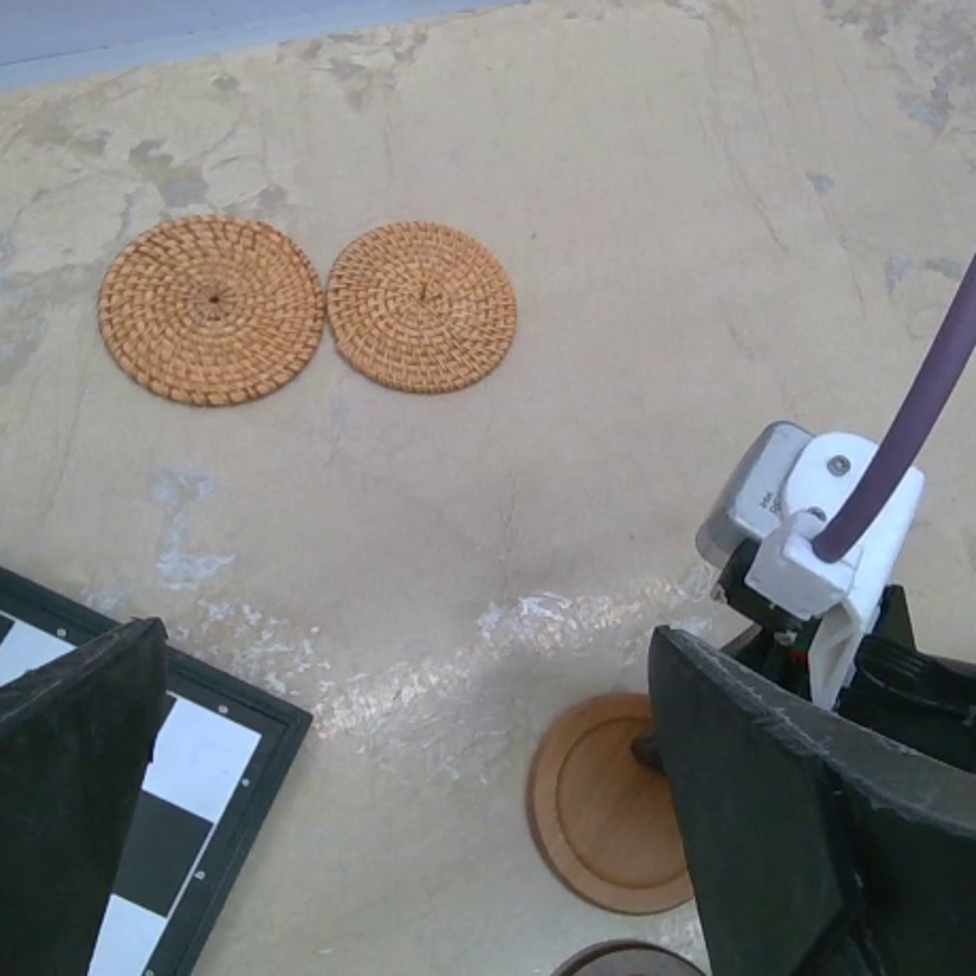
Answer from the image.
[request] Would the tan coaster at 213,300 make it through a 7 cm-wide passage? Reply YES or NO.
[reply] NO.
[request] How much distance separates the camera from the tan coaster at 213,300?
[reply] 40.3 cm.
